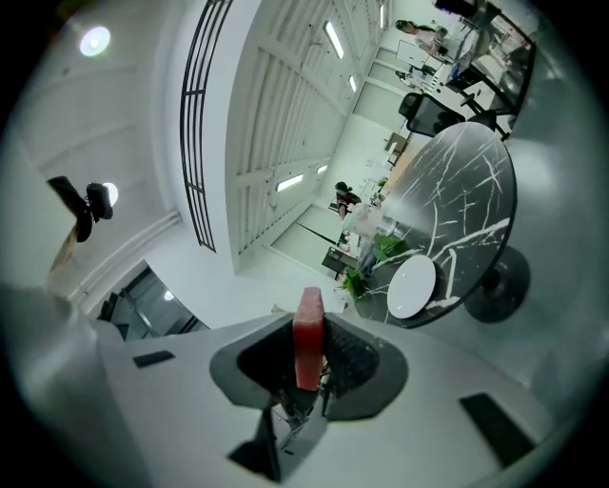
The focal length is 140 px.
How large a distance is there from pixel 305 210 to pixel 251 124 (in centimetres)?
398.2

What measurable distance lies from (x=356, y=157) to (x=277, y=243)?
4.436 metres

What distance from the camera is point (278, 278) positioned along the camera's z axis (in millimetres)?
3185

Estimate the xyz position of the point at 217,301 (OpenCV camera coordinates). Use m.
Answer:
(-1.773, 1.144, 2.437)

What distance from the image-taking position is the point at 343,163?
528.0 cm

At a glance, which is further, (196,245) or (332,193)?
(332,193)

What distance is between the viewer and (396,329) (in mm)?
66

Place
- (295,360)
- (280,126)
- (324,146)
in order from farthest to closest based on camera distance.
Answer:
(324,146) → (280,126) → (295,360)

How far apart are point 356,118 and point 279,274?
5891 mm

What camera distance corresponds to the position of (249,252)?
11.077ft

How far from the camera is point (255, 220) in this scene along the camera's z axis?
10.381 feet

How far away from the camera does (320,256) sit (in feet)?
13.994

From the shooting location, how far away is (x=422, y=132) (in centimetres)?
102.5

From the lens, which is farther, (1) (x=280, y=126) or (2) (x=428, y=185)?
(1) (x=280, y=126)

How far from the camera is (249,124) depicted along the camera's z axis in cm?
160.8

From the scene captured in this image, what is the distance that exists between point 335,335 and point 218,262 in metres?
3.540

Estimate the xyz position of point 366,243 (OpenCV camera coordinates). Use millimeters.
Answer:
(337, 2, 792)

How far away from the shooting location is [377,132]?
417.1 centimetres

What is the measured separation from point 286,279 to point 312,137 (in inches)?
147.06

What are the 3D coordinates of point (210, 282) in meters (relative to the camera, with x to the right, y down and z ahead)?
(-2.029, 0.822, 2.620)

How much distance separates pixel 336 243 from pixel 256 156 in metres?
3.584

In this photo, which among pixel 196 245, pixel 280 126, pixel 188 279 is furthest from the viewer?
pixel 196 245

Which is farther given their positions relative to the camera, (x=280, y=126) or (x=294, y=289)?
(x=294, y=289)
